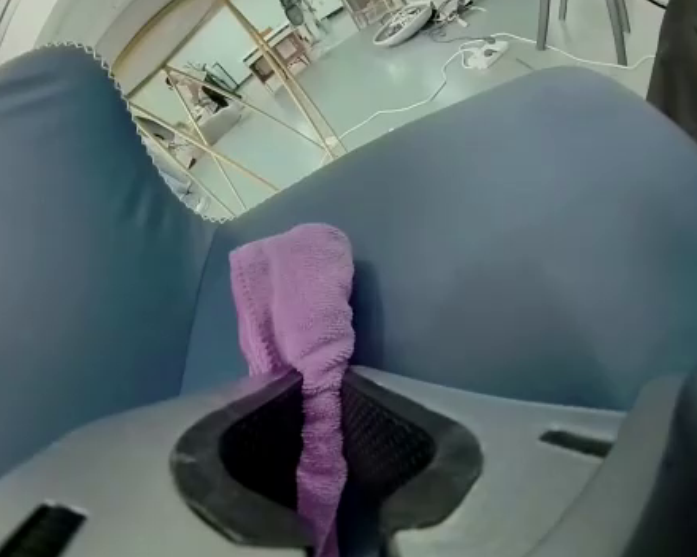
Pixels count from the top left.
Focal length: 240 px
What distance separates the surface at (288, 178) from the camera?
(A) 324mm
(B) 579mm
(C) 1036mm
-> C
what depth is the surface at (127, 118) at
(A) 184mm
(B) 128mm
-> B
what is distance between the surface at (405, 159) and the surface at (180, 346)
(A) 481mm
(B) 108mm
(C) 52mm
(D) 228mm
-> D
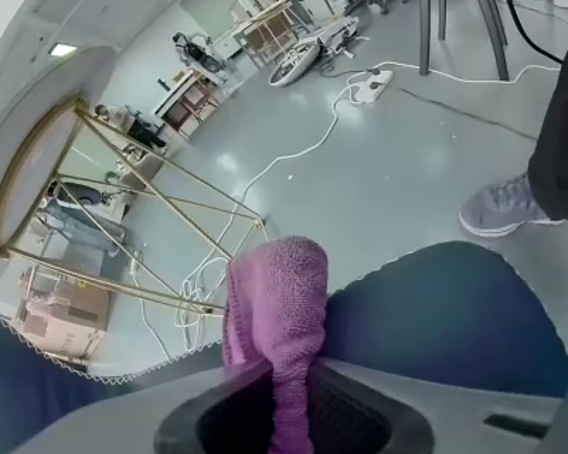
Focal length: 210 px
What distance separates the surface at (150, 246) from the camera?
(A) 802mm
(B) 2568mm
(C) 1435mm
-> C
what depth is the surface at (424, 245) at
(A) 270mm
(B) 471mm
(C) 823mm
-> B
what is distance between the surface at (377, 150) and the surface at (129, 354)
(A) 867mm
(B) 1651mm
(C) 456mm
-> B
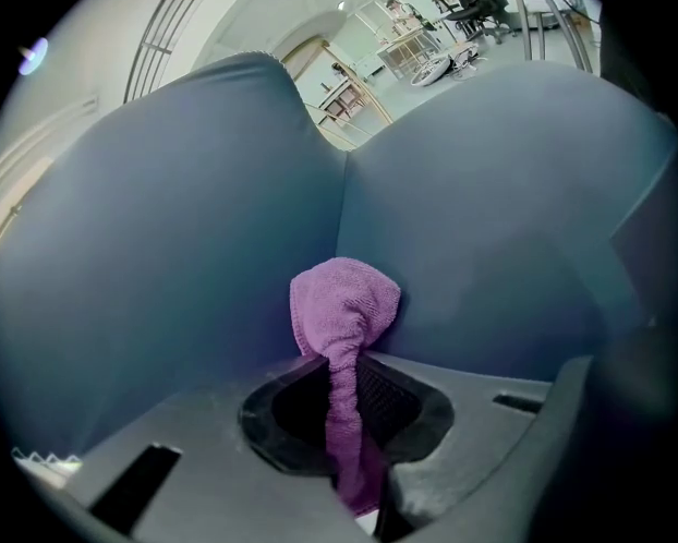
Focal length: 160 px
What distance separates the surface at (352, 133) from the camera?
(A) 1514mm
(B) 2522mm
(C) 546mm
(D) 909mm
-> A
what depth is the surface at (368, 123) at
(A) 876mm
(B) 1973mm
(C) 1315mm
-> C
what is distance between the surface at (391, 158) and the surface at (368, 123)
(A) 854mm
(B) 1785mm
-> B
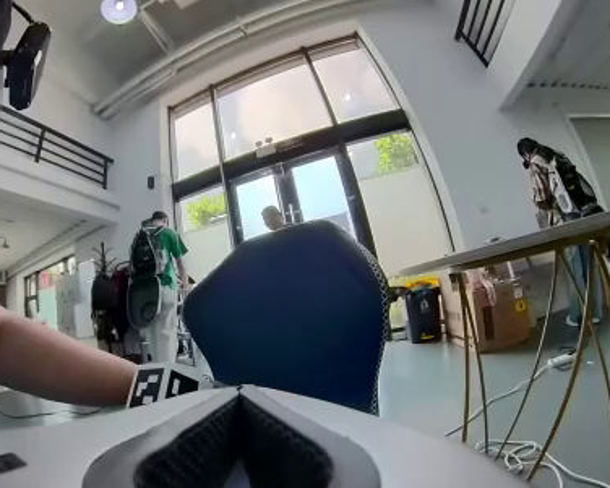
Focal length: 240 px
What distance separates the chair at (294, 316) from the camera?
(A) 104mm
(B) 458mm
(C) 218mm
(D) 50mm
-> B
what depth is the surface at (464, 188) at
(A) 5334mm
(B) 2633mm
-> B
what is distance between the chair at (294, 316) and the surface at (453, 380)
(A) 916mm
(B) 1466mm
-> B
